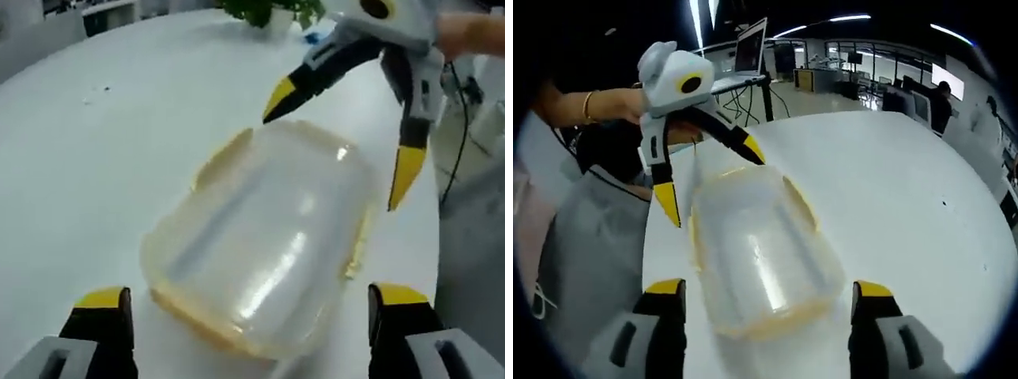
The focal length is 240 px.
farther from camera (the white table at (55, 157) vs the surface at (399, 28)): the white table at (55, 157)
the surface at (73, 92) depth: 351 millimetres
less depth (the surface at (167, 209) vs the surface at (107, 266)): the surface at (107, 266)
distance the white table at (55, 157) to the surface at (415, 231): 481 millimetres
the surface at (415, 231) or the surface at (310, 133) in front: the surface at (415, 231)
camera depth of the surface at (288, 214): 236 millimetres
